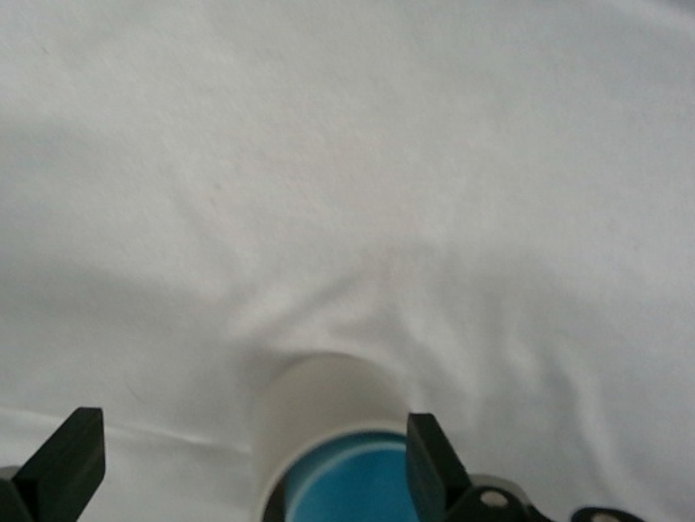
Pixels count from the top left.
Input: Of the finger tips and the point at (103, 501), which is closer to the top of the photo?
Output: The finger tips
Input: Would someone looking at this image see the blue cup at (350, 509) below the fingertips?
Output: Yes
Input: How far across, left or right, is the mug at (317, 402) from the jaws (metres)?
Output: Right: 0.023 m
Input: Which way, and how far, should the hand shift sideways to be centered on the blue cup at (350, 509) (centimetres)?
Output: Right: 3.3 cm
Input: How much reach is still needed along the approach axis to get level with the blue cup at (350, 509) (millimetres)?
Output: About 22 mm
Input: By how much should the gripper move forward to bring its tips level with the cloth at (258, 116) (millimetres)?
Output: About 108 mm
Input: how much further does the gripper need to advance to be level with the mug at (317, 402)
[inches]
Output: About 2.6 in
